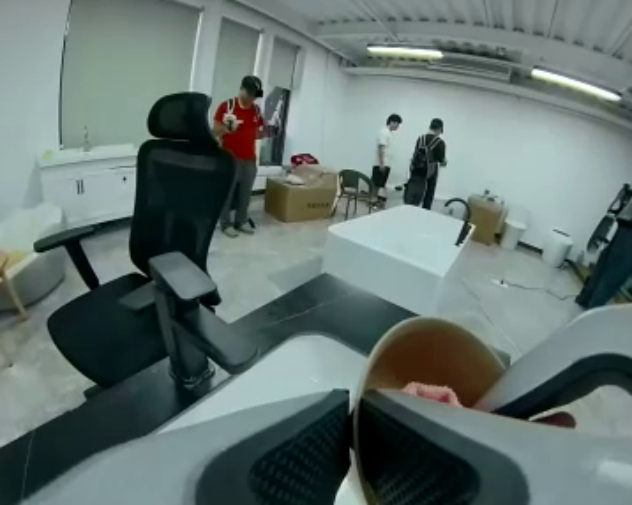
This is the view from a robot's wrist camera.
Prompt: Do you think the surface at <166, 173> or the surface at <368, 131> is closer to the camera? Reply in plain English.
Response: For the surface at <166, 173> versus the surface at <368, 131>, closer to the camera is the surface at <166, 173>.

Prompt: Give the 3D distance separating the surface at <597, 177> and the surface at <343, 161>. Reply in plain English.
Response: The surface at <597, 177> and the surface at <343, 161> sit about 4.90 m from each other.

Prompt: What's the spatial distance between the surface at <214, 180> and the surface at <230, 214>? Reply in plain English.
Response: The actual distance between the surface at <214, 180> and the surface at <230, 214> is close to 2.20 m.

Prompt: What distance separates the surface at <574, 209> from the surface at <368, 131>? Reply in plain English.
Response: As the crow flies, the surface at <574, 209> to the surface at <368, 131> is 4.19 m.

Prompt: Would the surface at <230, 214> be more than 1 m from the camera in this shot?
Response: yes

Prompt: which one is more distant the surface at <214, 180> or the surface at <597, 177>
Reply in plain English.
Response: Seen from the camera, of the surface at <214, 180> and the surface at <597, 177> the further one is the surface at <597, 177>.

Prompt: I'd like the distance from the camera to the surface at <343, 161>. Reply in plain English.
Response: As far as I can tell, the surface at <343, 161> is 5.60 m from the camera.

